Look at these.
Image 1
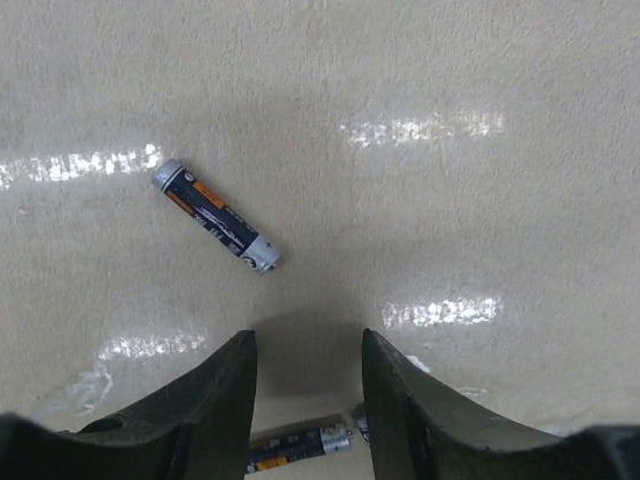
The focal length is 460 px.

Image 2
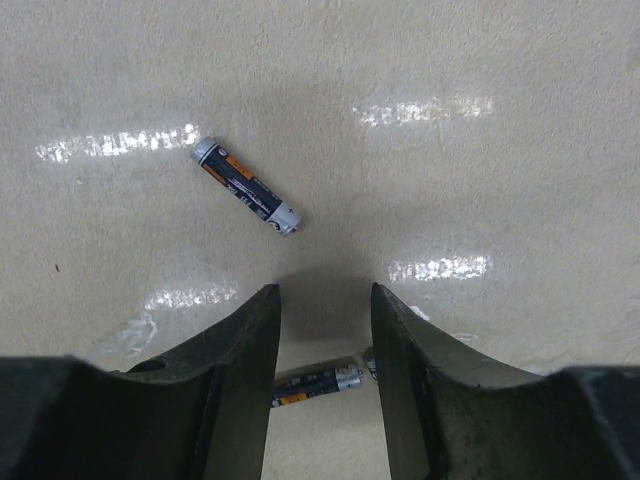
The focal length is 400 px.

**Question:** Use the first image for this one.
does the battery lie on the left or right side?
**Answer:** left

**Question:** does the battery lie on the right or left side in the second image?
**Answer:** left

